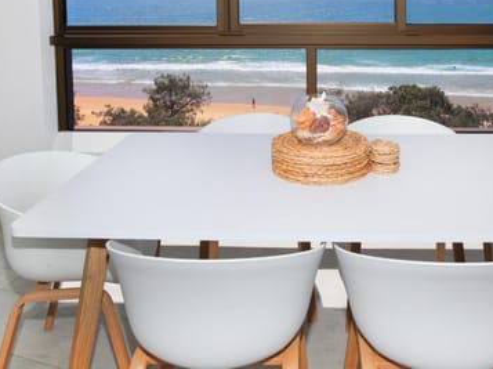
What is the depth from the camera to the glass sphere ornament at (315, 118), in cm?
238.5
